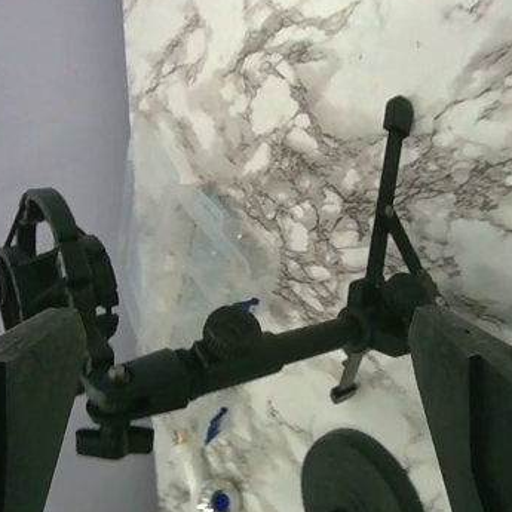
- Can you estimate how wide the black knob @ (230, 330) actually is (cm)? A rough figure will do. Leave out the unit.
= 2
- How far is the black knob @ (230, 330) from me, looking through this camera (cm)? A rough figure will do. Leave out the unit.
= 22
